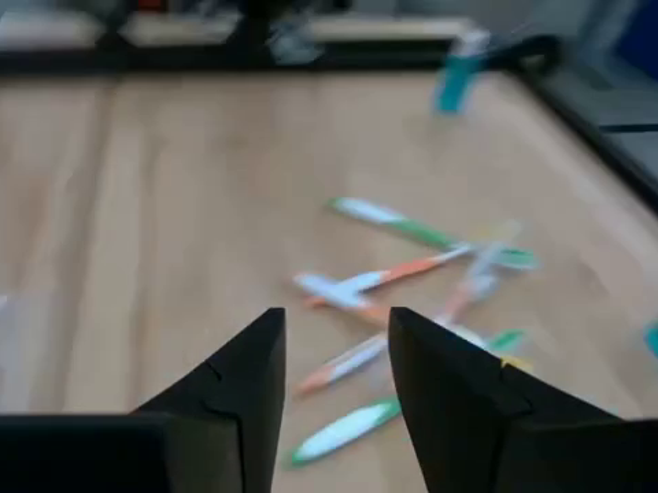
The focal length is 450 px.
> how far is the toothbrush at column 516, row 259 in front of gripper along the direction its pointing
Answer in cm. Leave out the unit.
24.5
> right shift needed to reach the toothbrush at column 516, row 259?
Yes
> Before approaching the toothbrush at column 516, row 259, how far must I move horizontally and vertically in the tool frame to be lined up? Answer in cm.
right by 17.3, then down by 8.1
